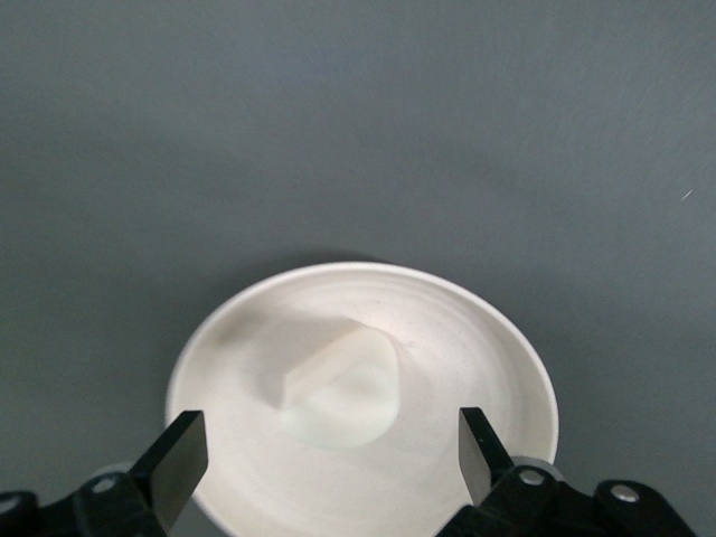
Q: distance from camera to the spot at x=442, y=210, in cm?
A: About 21.0 centimetres.
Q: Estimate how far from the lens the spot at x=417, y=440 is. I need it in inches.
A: About 9.7 inches.
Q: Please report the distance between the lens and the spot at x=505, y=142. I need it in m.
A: About 0.199 metres.
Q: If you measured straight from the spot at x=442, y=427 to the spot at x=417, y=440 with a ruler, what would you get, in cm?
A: About 1.6 centimetres.
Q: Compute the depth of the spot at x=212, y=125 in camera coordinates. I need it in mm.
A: About 203 millimetres.
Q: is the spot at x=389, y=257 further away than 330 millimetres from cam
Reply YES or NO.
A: NO.
